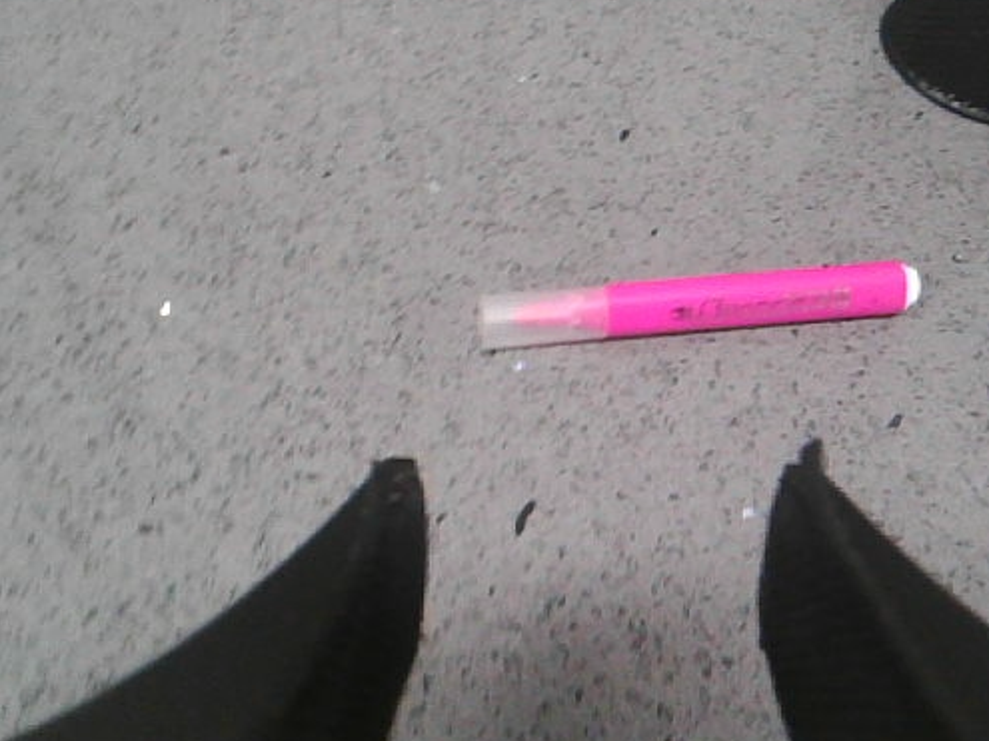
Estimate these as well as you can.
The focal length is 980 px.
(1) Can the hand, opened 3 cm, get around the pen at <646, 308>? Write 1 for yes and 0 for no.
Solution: 1
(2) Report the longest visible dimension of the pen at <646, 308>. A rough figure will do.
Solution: 13 cm
